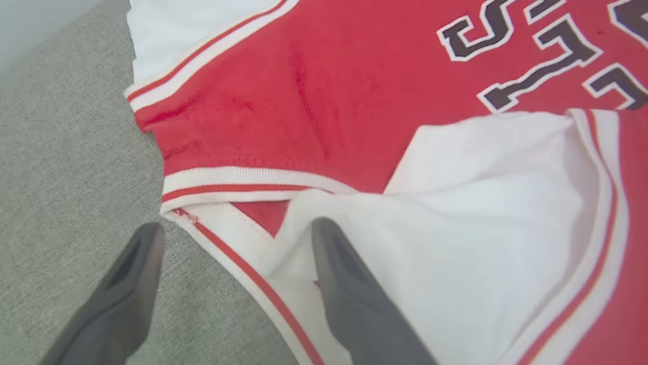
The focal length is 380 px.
Q: Work out how far the garment seen at [352, 76] is from the camera's viewpoint. (Unit: cm)
A: Roughly 19.6 cm.
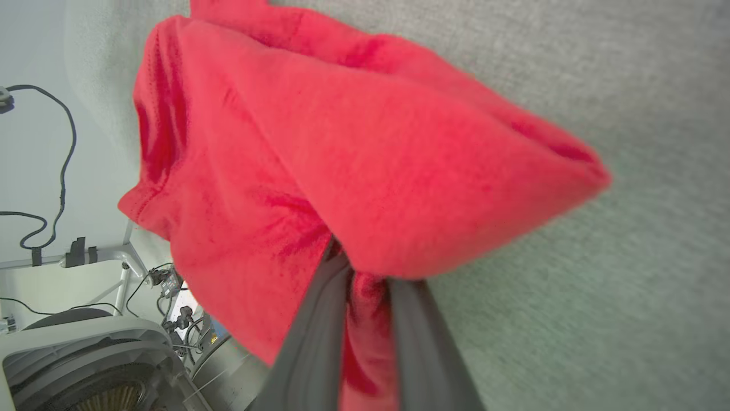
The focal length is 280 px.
Q: Work out how far the point at [614, 355] is from the camera's viewpoint. (Unit: cm)
A: Roughly 9.0 cm.
